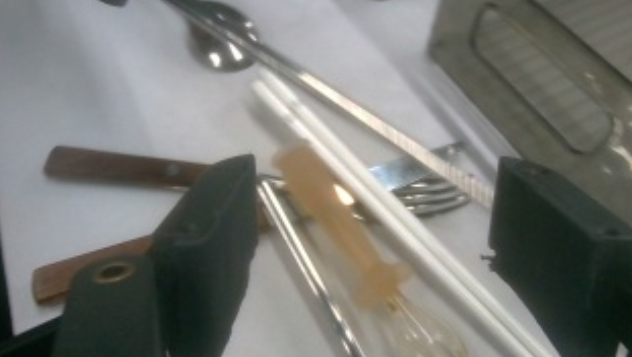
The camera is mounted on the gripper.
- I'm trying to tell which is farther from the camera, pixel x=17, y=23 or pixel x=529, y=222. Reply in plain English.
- Of pixel x=17, y=23 and pixel x=529, y=222, the more remote from the camera is pixel x=17, y=23.
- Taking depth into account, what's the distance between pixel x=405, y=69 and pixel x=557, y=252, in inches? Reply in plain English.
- The segment joining pixel x=405, y=69 and pixel x=557, y=252 has a length of 7.9 in.
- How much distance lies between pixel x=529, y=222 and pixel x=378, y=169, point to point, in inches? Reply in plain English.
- From pixel x=529, y=222 to pixel x=378, y=169 it is 5.2 in.
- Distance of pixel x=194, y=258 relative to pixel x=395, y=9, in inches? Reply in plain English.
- Pixel x=194, y=258 lies at a distance from pixel x=395, y=9 of about 10.4 in.
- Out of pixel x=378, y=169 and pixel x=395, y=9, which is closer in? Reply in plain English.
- Looking at pixel x=378, y=169 and pixel x=395, y=9, what sits nearer the lens is pixel x=378, y=169.
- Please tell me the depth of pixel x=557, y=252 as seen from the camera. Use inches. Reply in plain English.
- Pixel x=557, y=252 sits 3.0 in from the camera.
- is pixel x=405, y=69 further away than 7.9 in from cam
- yes
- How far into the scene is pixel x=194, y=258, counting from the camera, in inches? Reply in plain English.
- In camera coordinates, pixel x=194, y=258 has a depth of 2.7 in.
